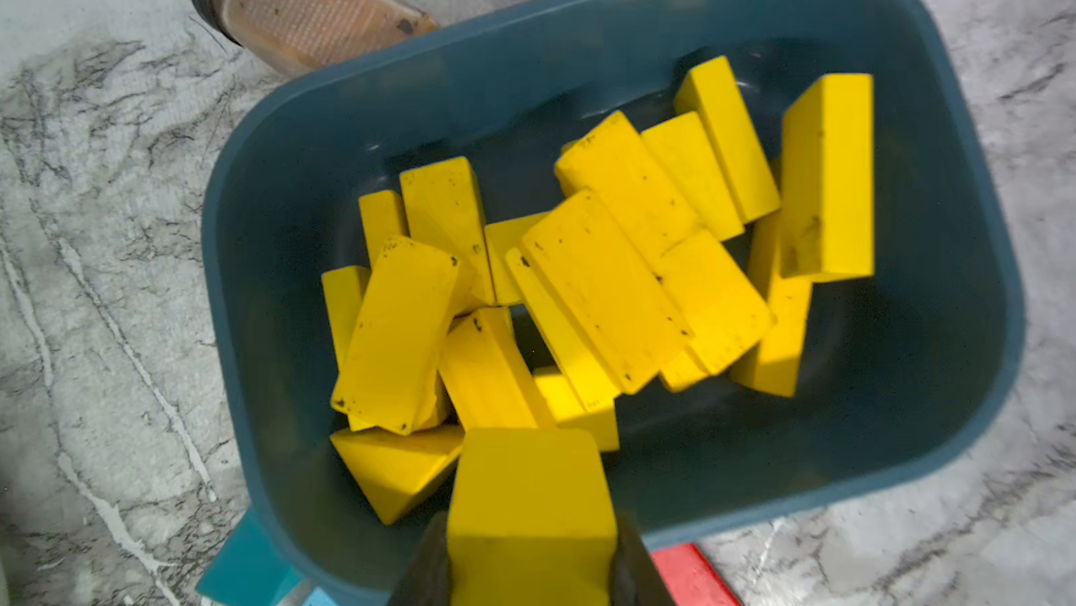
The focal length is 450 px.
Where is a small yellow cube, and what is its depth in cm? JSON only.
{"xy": [531, 514], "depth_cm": 7.7}
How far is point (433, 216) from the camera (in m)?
0.170
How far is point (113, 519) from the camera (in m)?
0.206
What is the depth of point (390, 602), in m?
0.069
